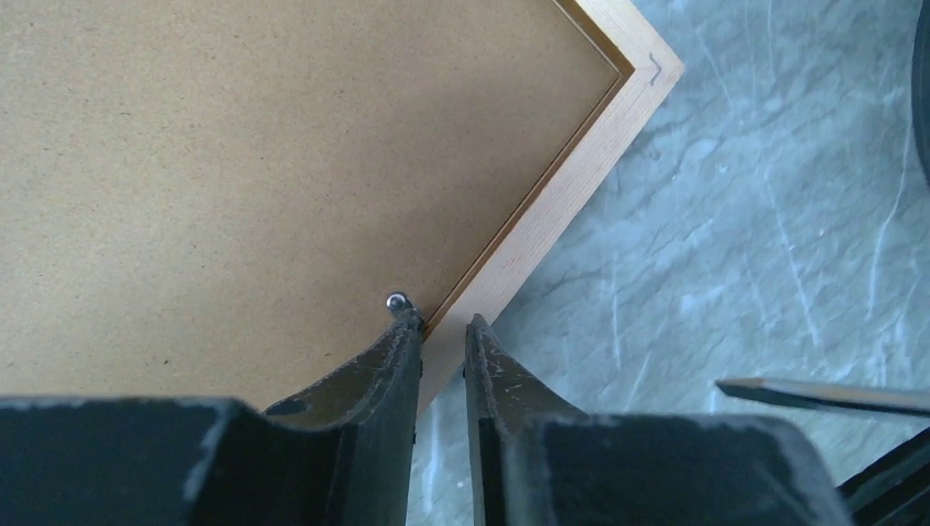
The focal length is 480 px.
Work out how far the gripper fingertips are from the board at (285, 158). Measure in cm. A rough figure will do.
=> 7 cm in a straight line.
